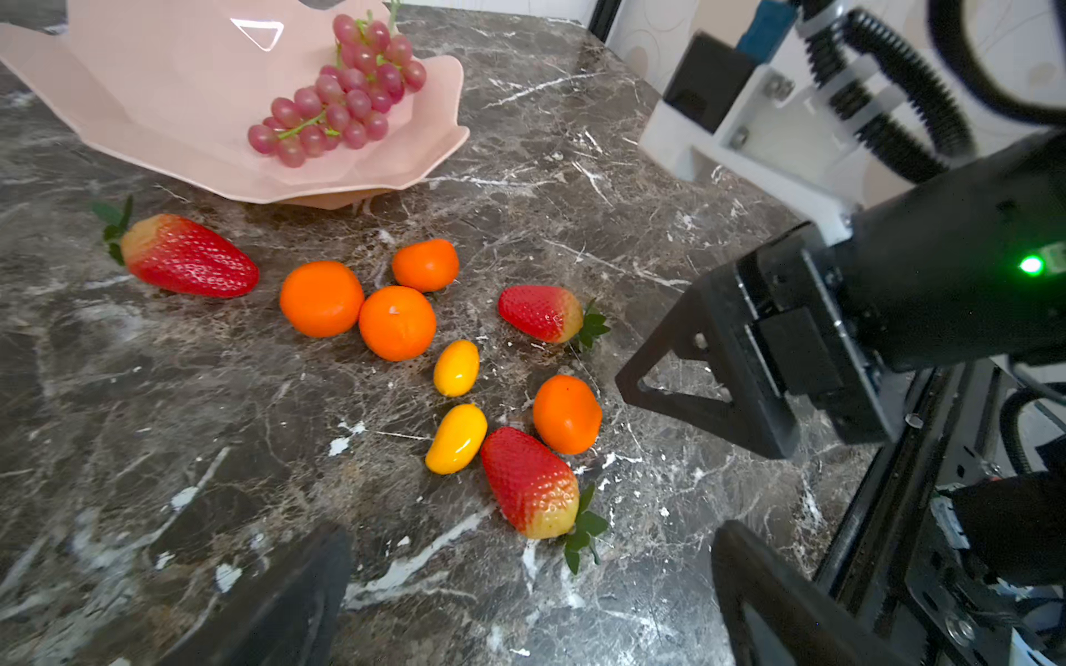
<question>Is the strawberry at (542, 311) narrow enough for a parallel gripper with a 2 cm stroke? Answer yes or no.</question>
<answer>no</answer>
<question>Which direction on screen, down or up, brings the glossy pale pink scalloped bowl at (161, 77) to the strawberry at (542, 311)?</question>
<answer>down</answer>
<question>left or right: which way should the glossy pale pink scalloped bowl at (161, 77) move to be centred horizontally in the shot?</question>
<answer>right</answer>
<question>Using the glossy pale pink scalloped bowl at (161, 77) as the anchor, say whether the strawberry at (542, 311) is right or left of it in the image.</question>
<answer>right</answer>
